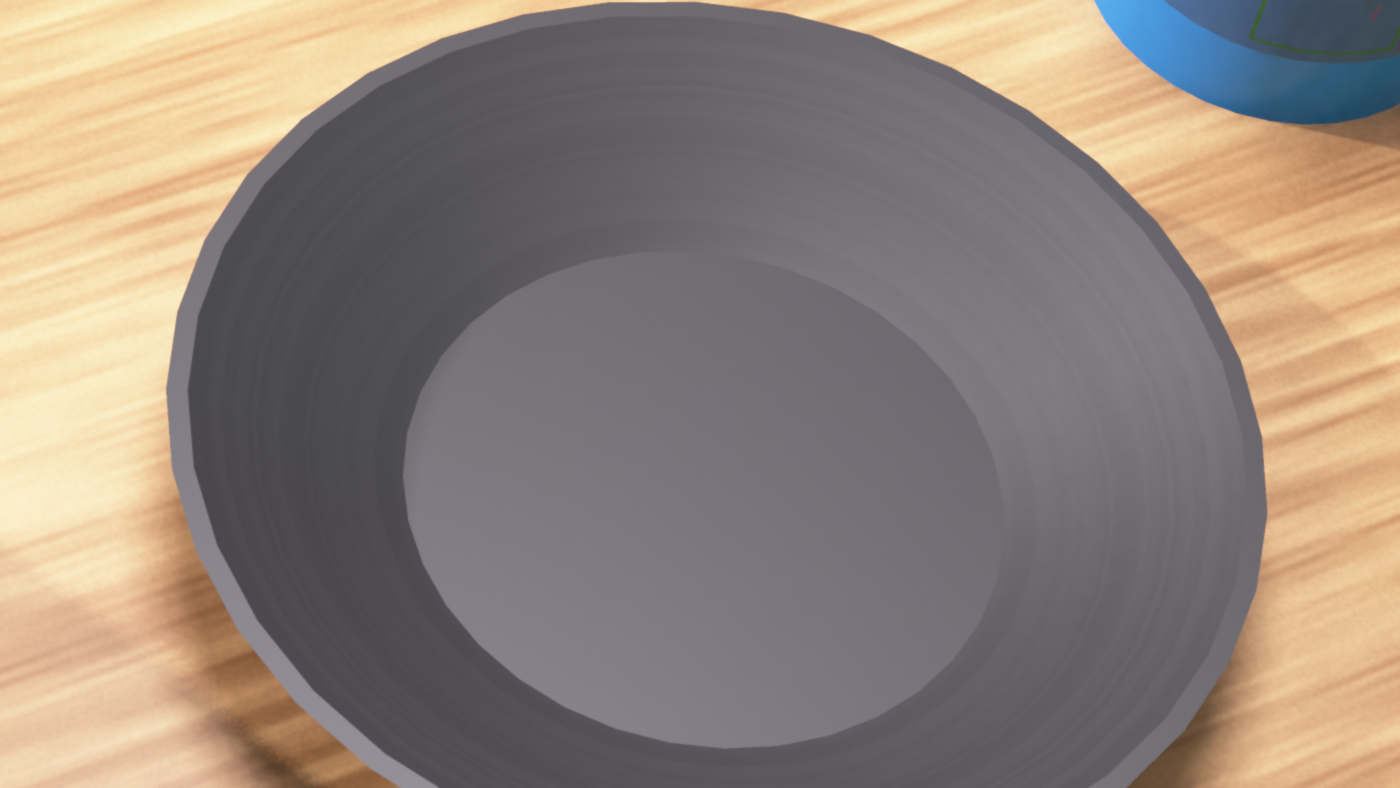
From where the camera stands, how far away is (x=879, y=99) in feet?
1.942

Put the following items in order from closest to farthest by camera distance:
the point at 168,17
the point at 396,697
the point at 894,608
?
the point at 396,697 < the point at 894,608 < the point at 168,17

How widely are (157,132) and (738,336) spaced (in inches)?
3.74

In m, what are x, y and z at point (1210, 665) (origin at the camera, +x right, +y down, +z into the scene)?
(0.070, 0.037, 0.533)

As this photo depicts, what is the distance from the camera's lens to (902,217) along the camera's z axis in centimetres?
58.9

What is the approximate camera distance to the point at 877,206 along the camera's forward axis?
59.0 centimetres

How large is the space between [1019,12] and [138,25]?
0.143m

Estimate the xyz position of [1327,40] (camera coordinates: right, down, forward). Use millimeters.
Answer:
(99, -56, 611)

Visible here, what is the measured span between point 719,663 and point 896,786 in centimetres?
3.3

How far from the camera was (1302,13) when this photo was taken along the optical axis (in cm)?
60.7

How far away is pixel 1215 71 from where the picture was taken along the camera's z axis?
62.2 centimetres

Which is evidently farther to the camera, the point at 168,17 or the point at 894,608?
the point at 168,17

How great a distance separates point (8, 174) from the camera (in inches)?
22.93

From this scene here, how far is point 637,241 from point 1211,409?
91 millimetres

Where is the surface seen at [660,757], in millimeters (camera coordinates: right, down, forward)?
(-5, 50, 530)

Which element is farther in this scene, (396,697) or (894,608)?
(894,608)

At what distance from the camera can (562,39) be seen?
0.587 meters

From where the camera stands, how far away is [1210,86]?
2.049 feet

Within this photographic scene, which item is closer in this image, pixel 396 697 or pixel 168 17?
pixel 396 697

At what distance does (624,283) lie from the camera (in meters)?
0.582

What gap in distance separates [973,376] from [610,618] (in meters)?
0.072

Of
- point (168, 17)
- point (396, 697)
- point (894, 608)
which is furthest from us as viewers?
point (168, 17)
